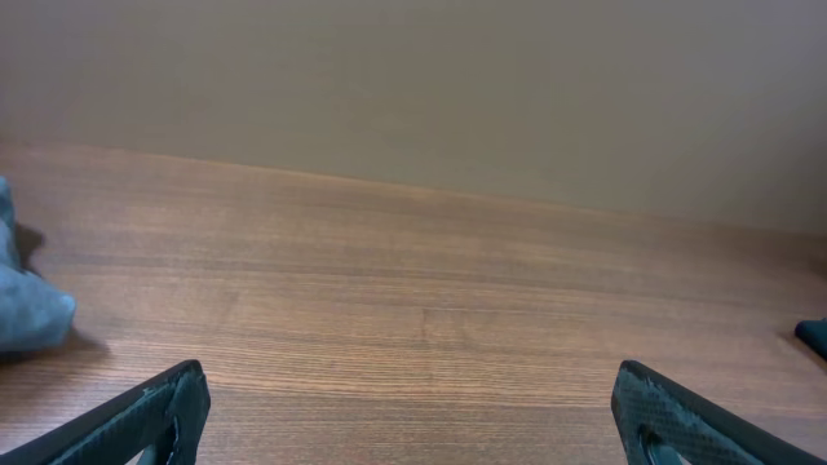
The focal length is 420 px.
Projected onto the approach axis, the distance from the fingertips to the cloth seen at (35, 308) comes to 0.13 metres.
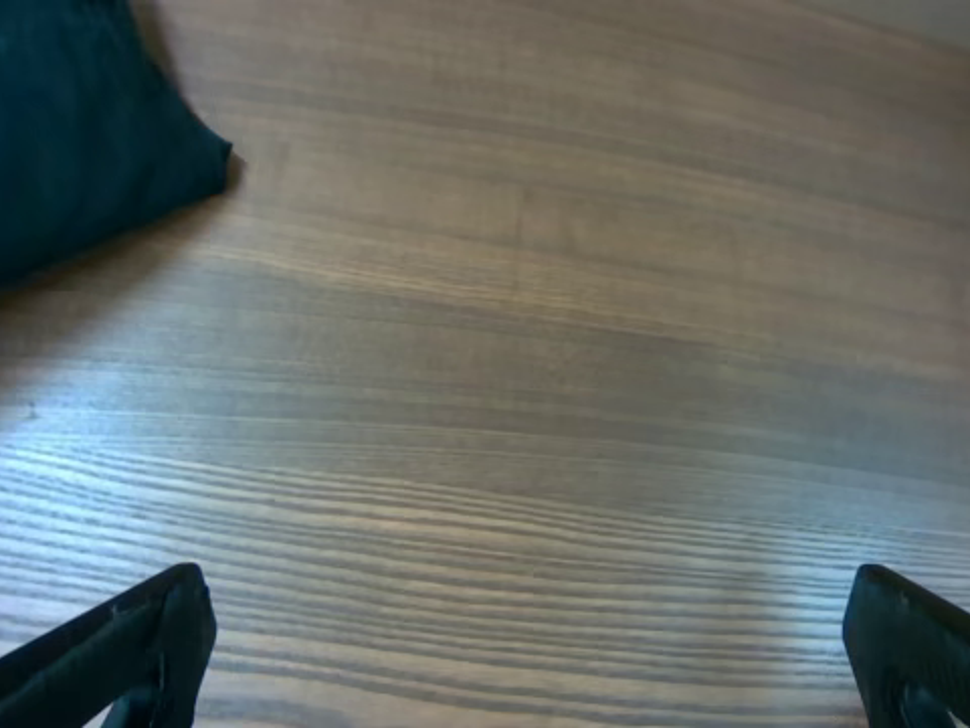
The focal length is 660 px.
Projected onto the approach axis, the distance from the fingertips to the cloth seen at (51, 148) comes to 0.28 metres.
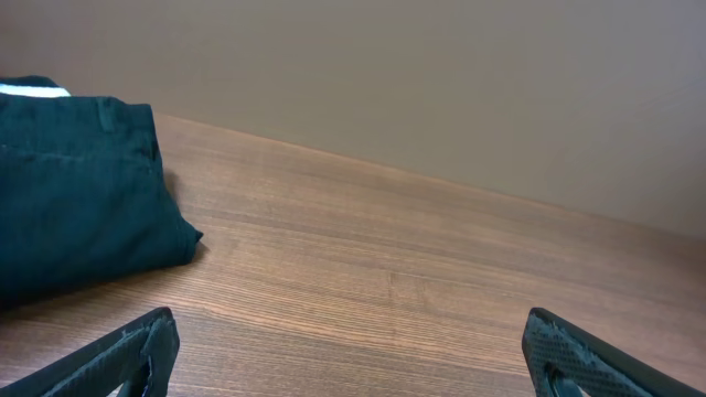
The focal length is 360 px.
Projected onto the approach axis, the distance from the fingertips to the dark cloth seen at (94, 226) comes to 0.15 metres.
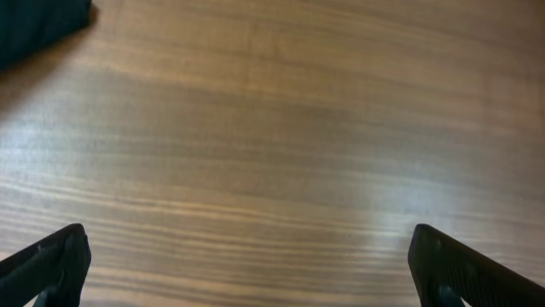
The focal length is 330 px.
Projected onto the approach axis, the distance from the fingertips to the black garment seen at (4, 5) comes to 0.26 metres.
